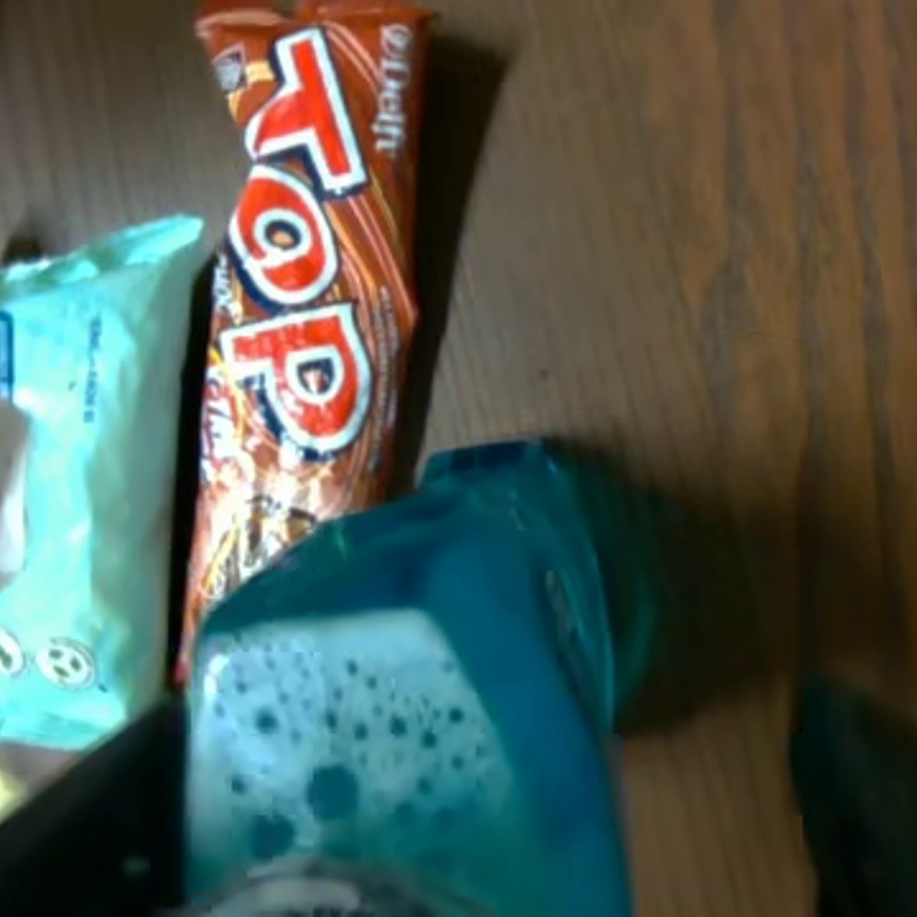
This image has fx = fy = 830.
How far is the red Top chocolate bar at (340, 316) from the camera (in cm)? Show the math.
Physical size: about 4.6 cm
Edges: (211, 313), (415, 319)
Apparent size = sqrt((415 - 211)^2 + (319 - 313)^2) = 204 px
Distance from the camera = focal length * physical size / apparent size = 830 * 4.6 / 204 = 18.7 cm
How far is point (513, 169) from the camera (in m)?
0.188
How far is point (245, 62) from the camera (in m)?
0.169
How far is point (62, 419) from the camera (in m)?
0.173
